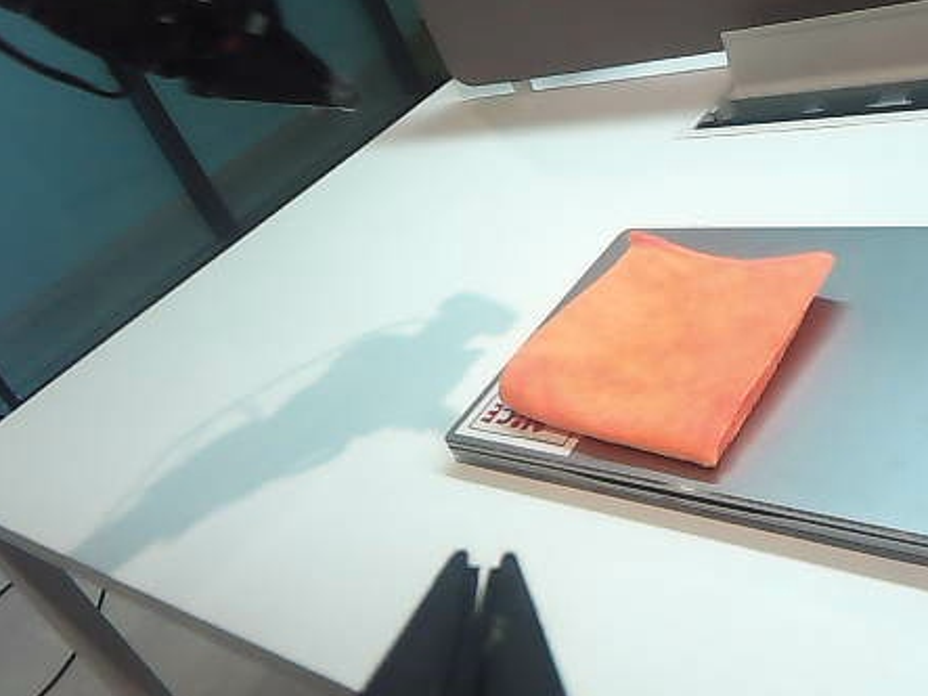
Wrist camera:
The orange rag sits 45 cm from the gripper's fingertips.
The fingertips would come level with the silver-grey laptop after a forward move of 27 cm.
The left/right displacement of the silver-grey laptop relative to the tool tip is 16 cm to the right.
